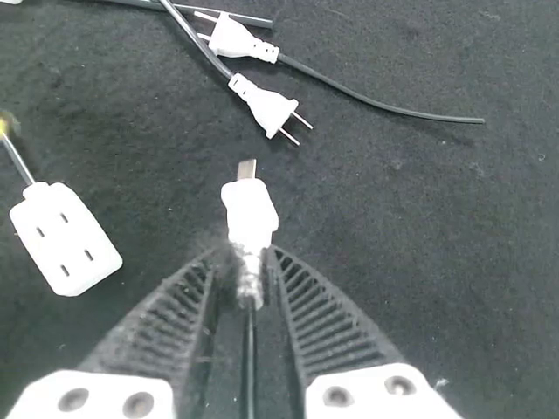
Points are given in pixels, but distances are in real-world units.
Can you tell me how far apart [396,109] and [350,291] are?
0.111 metres

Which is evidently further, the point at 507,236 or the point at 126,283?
the point at 507,236

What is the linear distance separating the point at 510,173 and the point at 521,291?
70mm

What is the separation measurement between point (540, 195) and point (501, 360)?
0.100 meters

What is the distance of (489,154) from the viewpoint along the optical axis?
24.2cm

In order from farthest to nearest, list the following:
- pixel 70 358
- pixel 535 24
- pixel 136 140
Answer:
1. pixel 535 24
2. pixel 136 140
3. pixel 70 358

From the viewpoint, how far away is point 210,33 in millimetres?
230

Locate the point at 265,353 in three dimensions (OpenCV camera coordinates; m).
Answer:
(-0.004, 0.071, 0.188)

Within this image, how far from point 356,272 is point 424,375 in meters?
0.063

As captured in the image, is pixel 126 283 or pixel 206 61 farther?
pixel 206 61

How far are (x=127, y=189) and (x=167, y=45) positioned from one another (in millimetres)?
86

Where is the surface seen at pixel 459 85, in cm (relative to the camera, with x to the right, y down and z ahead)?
(11.5, -7.4, 24.9)

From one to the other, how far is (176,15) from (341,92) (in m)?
0.103

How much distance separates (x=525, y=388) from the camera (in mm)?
215

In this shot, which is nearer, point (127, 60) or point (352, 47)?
point (127, 60)

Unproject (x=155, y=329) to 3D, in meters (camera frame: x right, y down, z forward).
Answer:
(-0.029, 0.030, 0.096)

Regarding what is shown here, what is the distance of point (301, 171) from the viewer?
223 millimetres

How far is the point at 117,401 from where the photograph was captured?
7.4cm

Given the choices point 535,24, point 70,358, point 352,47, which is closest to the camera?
point 70,358

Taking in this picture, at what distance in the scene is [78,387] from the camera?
0.077 metres

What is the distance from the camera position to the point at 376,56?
0.245 meters

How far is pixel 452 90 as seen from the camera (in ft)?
0.812

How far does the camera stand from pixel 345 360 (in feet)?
0.292
